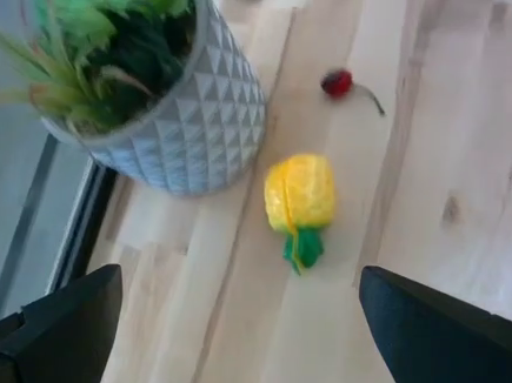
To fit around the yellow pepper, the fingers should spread 4.4 centimeters.
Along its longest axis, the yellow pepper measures 7.7 centimeters.
